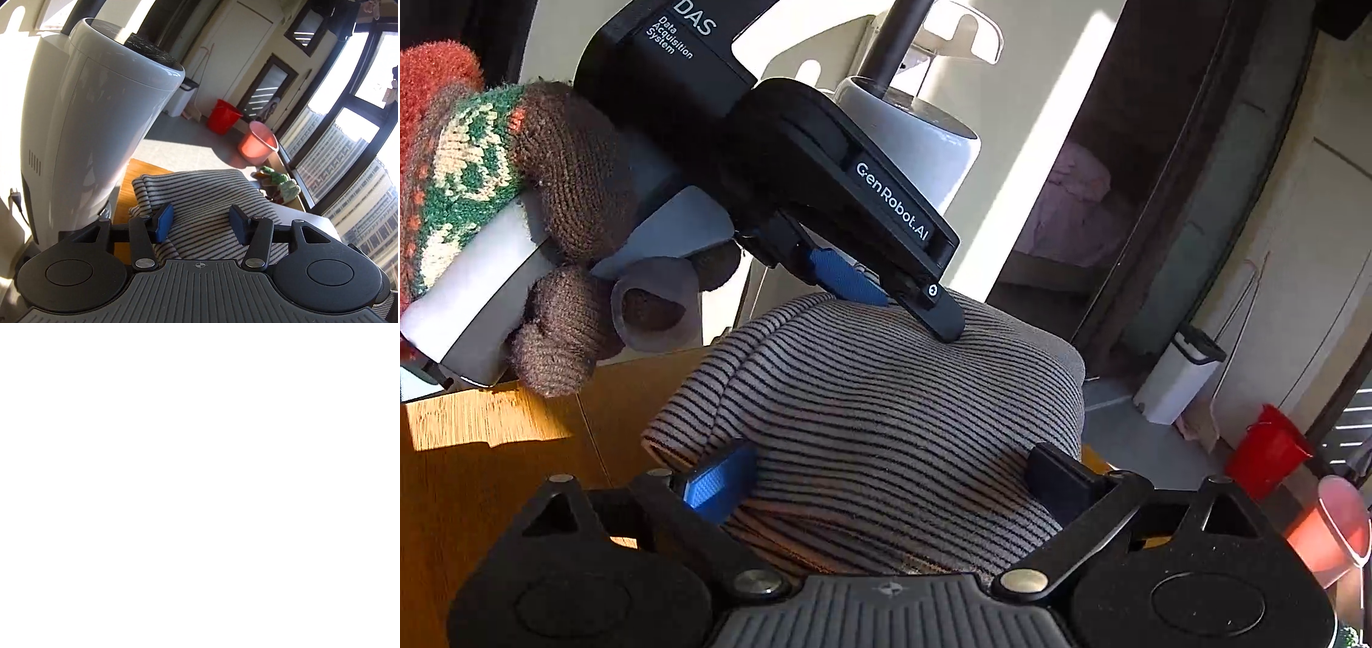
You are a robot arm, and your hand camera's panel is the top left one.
Input: is the surface at 316,190 closer than 0.82 m to the camera
Reply YES or NO.
Output: NO
Input: Is the red bucket near 224,117 less than 3 m out from the lens? Reply YES or NO.
Output: YES
Input: Compared with the wooden table near 124,189, is the pink bucket near 258,147 farther from the camera? Reply YES or NO.
Output: YES
Input: For the log: distance between the red bucket near 224,117 and the pink bucket near 258,147?
Output: 0.48 m
Input: Quick one: the surface at 148,144 or the tall white tower appliance near 99,124, which is farther out from the camera?
Output: The surface at 148,144
Input: the depth at the surface at 256,93?
Output: 2.05 m
Input: Next: the surface at 87,145 or the surface at 252,52, which is closer to the camera?
Output: The surface at 87,145
Input: Check whether the distance from the camera to the surface at 79,49 exceeds 0.031 m. Reply YES or NO.
Output: YES
